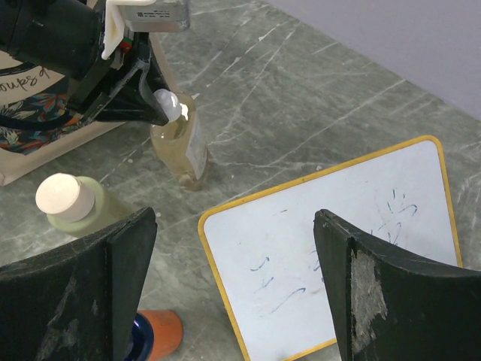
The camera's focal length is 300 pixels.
How much lateral travel brings the tool tip in line with the whiteboard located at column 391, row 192?
Answer:
17.4 cm right
How much do the fingers need to go left or right to get in line with the pale green bottle?
Answer:
17.8 cm left
So is the white cap located at column 62, row 197 left of the fingers, or right of them?
Answer:
Left
